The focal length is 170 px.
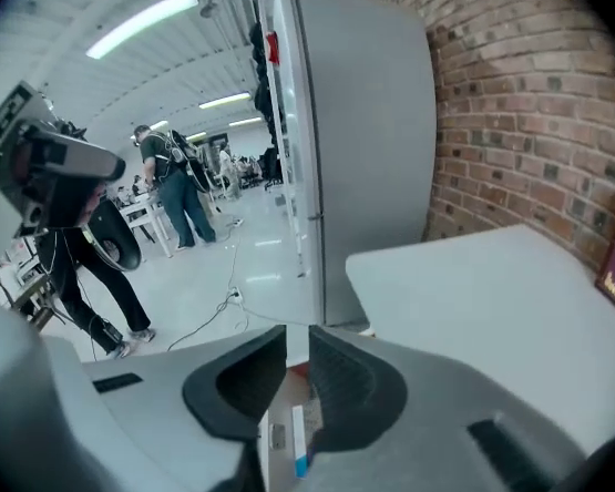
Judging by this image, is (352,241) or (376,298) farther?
(352,241)

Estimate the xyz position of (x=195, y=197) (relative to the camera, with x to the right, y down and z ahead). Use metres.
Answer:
(-1.394, -0.603, 1.791)

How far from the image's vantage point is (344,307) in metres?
0.856

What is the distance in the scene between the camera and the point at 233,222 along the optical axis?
2.672 m

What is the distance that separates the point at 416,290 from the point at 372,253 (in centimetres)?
9.1

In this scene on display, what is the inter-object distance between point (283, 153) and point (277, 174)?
138mm

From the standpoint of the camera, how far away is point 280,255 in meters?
1.663

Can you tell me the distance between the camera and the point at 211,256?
175.4 cm

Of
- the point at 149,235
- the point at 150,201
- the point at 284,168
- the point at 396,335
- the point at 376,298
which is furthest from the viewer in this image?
the point at 149,235

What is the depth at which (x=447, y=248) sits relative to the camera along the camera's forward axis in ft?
0.830

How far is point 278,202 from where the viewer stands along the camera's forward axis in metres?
2.556

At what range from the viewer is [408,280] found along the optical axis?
208 mm

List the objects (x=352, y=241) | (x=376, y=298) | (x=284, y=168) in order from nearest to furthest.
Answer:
1. (x=376, y=298)
2. (x=352, y=241)
3. (x=284, y=168)

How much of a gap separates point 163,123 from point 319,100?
521.3 cm

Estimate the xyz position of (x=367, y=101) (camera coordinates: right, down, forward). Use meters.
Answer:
(0.196, -0.455, 0.416)

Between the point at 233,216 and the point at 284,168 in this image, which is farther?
the point at 233,216

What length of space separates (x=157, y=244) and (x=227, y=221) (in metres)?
1.288

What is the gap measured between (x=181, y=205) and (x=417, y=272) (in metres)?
2.319

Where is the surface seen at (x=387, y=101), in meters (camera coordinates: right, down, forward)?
(0.270, -0.472, 0.419)

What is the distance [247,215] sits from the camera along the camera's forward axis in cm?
288.3

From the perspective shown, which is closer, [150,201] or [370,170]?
[370,170]

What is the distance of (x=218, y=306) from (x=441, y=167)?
156.9 cm

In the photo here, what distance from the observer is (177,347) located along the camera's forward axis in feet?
2.607
